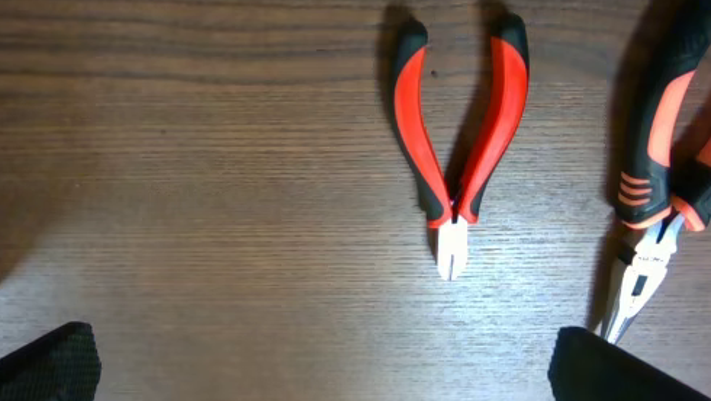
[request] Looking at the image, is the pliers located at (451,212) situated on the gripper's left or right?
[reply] Right.
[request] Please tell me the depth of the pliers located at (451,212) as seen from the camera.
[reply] About 19.5 cm.
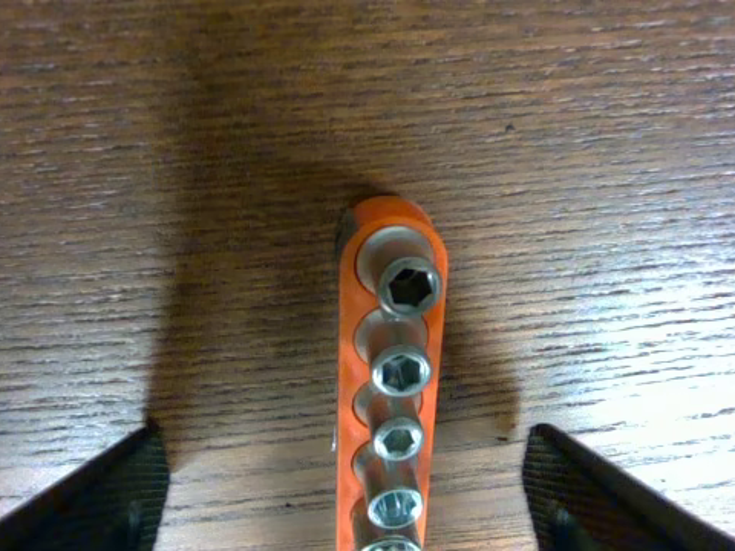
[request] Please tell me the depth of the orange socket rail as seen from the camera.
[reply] About 7.3 cm.
